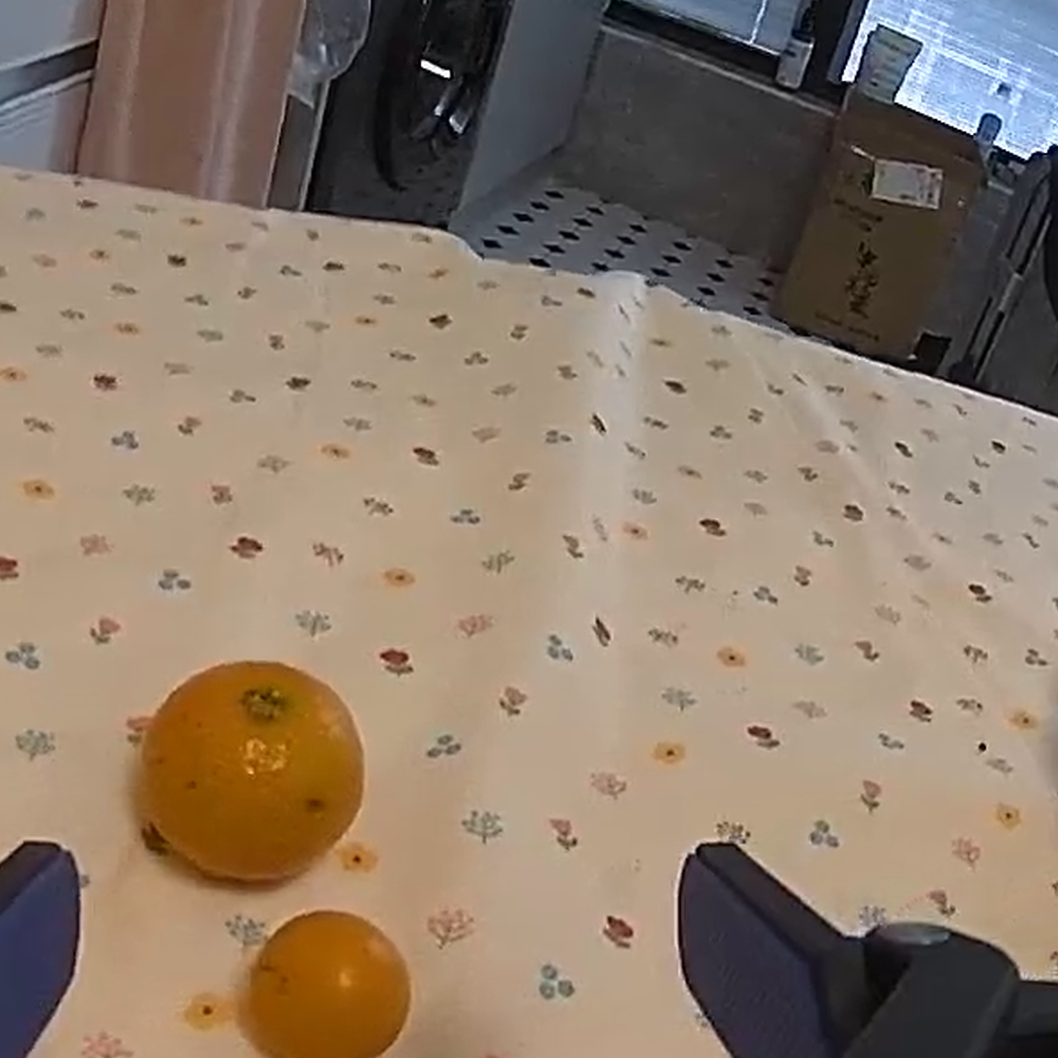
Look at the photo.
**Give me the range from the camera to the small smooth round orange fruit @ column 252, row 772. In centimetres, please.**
22.1 cm.

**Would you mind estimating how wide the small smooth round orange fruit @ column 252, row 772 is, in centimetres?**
3.8 cm.

